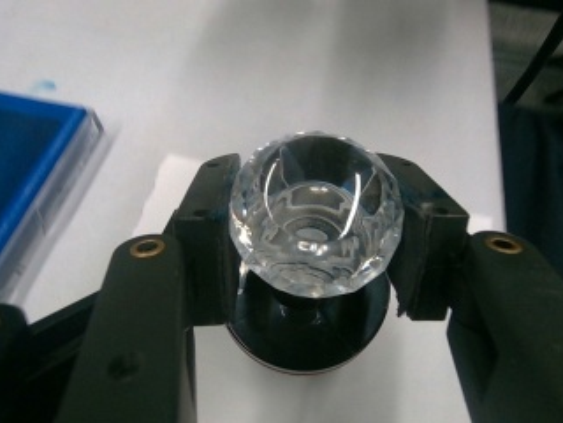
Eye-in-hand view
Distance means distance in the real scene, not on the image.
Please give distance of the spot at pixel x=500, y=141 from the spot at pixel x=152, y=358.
Somewhere around 26.3cm.
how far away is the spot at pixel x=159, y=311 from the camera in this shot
Maybe 6.0cm.
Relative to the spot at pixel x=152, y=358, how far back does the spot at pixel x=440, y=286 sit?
Roughly 2.9cm farther from the camera.
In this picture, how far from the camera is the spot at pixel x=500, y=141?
It's 24.9cm away.
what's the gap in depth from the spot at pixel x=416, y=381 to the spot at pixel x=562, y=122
11.6cm more distance.
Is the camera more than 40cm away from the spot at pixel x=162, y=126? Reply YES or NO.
NO.
